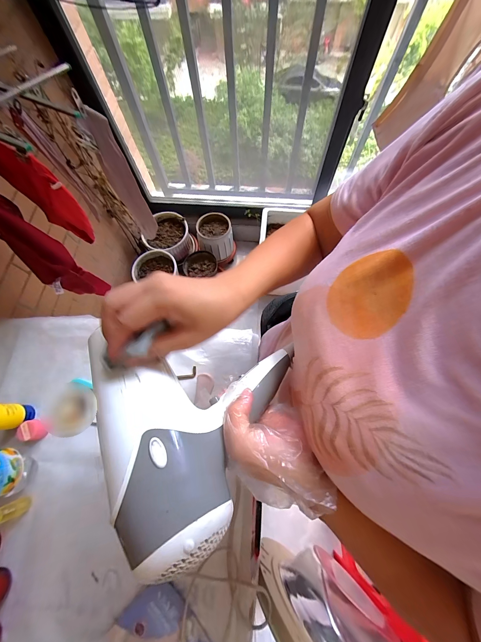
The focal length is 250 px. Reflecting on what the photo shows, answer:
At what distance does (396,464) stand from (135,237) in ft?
4.778

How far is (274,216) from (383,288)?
121.7 centimetres

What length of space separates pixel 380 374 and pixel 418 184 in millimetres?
145

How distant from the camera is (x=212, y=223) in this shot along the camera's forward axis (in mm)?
1340

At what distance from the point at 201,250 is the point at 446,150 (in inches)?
49.09

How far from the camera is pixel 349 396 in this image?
0.584 feet

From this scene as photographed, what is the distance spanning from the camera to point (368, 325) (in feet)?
0.615

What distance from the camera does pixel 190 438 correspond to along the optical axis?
0.196 meters

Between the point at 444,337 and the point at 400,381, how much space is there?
37 millimetres

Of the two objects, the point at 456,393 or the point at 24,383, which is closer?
the point at 456,393

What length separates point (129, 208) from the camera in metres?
0.664

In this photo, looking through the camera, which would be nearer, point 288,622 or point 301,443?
point 301,443

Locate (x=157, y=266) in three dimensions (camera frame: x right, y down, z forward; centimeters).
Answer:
(-43.4, -28.5, 130.5)

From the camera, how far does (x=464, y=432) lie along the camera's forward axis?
132mm

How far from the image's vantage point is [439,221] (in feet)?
0.535

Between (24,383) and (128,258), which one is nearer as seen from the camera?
(24,383)

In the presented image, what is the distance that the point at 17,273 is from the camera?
724 mm

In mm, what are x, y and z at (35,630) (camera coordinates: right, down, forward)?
(-283, 428, 345)

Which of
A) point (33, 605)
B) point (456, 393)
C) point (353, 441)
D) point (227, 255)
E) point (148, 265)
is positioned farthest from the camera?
point (227, 255)

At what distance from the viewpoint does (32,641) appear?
1.121 ft

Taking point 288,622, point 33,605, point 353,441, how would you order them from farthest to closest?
1. point 288,622
2. point 33,605
3. point 353,441

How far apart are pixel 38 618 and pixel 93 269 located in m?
1.126

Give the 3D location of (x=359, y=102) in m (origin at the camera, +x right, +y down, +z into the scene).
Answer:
(0.426, -0.784, 0.894)
